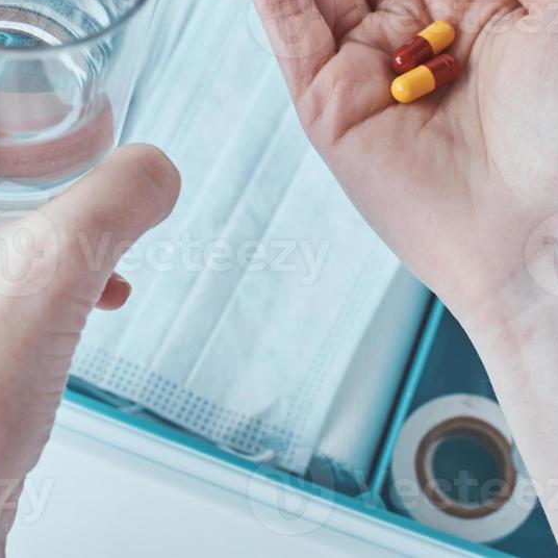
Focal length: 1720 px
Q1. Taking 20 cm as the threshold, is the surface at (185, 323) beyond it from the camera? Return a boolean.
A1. True

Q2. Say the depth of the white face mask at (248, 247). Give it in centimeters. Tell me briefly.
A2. The white face mask at (248, 247) sits 50.3 cm from the camera.

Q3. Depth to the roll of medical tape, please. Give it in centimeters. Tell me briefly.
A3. In camera coordinates, the roll of medical tape has a depth of 48.4 cm.

